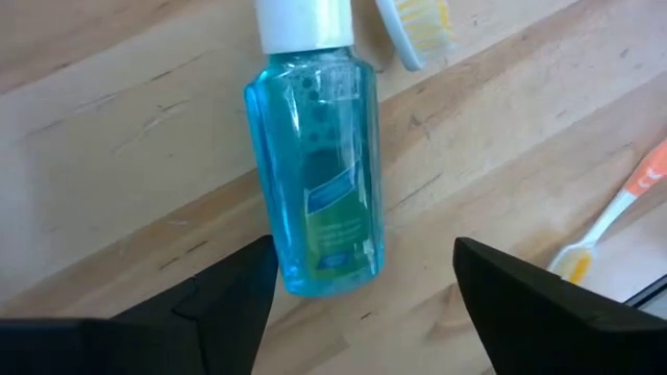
<question>Please tell me the depth of the blue bottle located at <316, 178> as seen from the camera.
A: 160 mm B: 84 mm</question>
<answer>B</answer>
<question>Which of point <349, 284> and point <566, 138> is at the front, depth-wise?
A: point <566, 138> B: point <349, 284></question>
<answer>B</answer>
<question>how about point <415, 66>, is it farther than 120 mm from the camera
A: No B: Yes</question>
<answer>A</answer>
